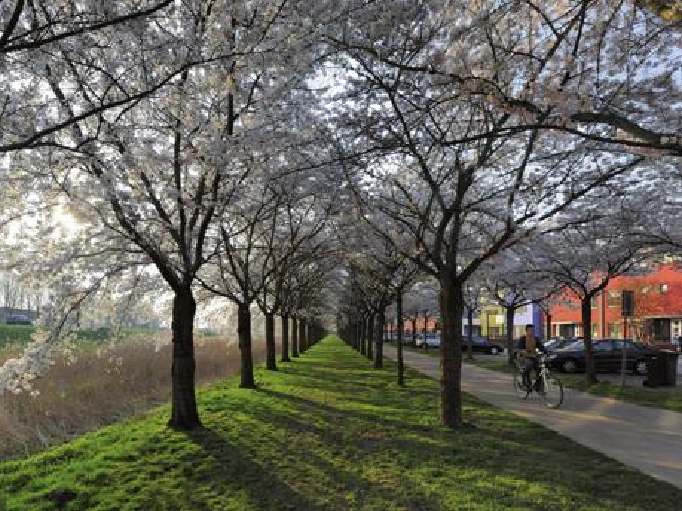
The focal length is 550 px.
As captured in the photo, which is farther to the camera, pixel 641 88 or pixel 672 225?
pixel 672 225

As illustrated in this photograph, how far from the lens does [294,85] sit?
8.16m

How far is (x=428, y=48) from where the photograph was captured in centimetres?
716

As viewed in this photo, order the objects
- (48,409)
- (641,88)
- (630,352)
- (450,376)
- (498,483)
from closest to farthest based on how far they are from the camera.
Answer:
1. (498,483)
2. (641,88)
3. (450,376)
4. (48,409)
5. (630,352)

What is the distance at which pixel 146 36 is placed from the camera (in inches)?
234

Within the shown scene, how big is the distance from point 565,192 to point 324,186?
502 cm

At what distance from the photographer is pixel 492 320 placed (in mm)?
75438

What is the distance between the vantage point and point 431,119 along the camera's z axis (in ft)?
28.2

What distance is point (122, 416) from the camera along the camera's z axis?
1219cm

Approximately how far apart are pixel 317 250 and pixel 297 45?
540 inches

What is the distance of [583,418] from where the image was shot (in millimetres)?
10545

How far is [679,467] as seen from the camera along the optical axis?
22.2 ft

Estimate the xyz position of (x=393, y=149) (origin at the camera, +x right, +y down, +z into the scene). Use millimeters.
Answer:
(773, -1583, 8143)

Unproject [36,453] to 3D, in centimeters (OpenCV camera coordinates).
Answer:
(-481, 313, 861)

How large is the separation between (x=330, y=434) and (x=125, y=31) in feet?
21.5

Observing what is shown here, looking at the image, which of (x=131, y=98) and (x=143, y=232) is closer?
(x=131, y=98)

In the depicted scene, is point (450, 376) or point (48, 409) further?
point (48, 409)

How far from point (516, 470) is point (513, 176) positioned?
630 centimetres

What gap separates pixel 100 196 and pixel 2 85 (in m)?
2.54

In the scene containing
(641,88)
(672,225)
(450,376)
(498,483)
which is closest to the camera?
(498,483)

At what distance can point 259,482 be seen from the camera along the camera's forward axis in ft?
21.0

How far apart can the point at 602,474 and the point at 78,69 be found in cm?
817

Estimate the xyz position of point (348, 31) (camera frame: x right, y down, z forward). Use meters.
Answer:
(0.09, -2.70, 6.59)
